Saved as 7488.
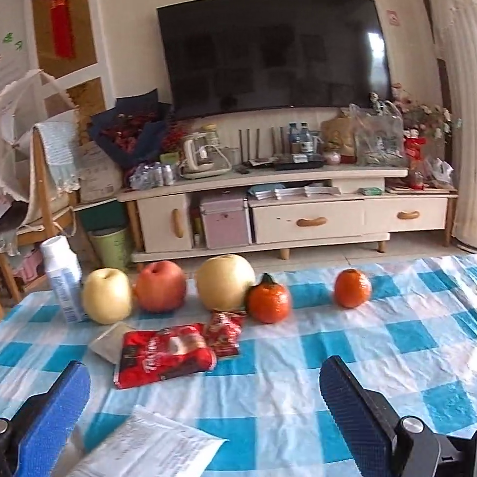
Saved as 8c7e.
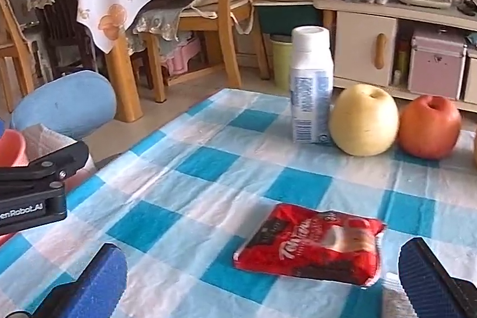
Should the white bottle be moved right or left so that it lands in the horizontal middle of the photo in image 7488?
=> right
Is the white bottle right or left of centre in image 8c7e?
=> right
